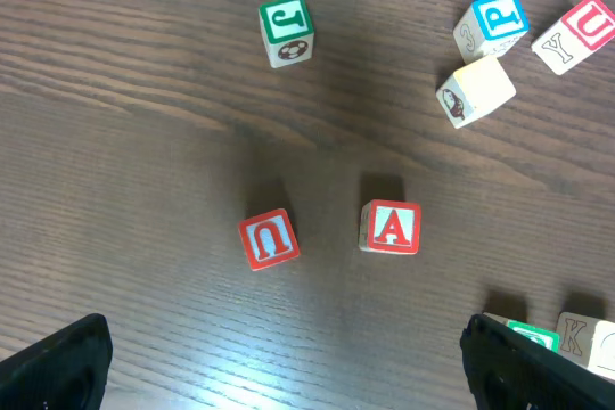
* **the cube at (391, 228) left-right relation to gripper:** right
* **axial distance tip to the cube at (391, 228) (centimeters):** 11.9
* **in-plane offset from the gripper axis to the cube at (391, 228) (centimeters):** right 6.4, then down 3.5
